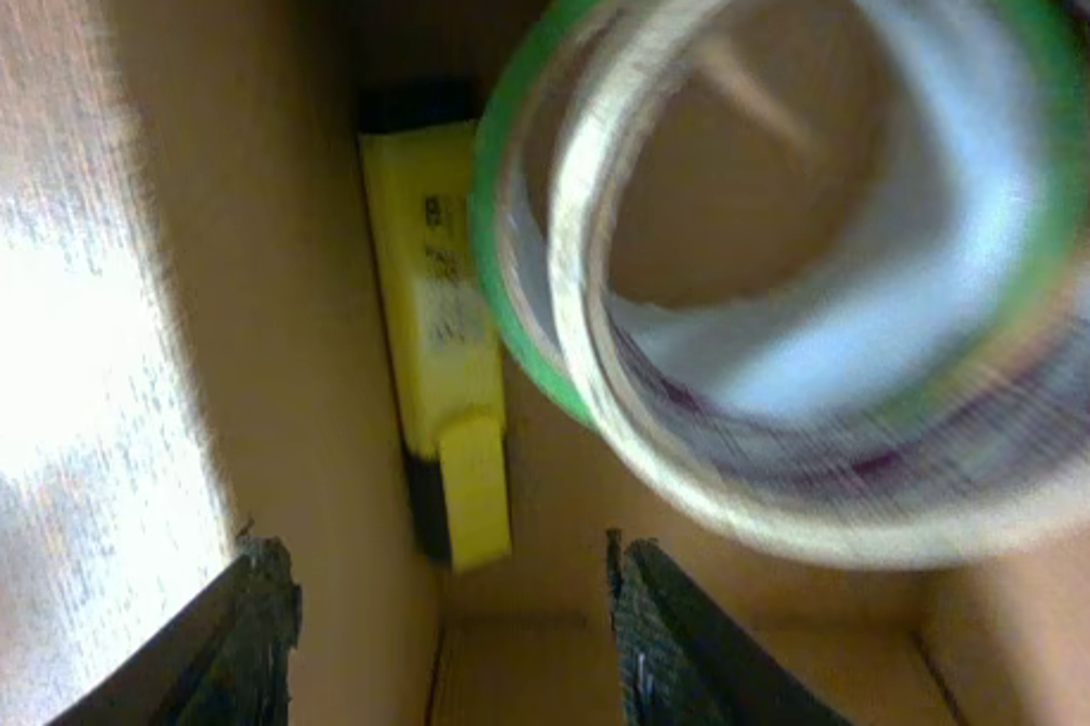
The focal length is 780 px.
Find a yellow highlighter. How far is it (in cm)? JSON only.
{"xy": [412, 117], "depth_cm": 15.5}
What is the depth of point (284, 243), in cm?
12.9
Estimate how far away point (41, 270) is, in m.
0.197
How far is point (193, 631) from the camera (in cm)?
6.9
